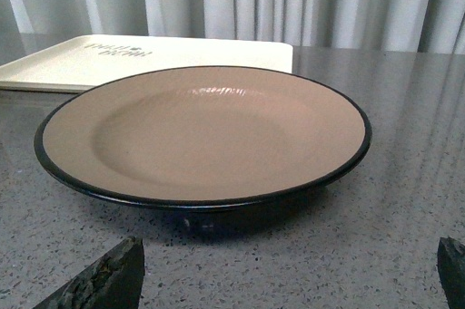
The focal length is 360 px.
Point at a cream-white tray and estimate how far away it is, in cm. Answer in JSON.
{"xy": [83, 62], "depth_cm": 55.0}
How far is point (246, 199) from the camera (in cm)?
16.7
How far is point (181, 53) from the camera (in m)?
0.61
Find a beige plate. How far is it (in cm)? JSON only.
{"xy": [195, 139], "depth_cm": 29.1}
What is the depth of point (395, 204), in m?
0.25
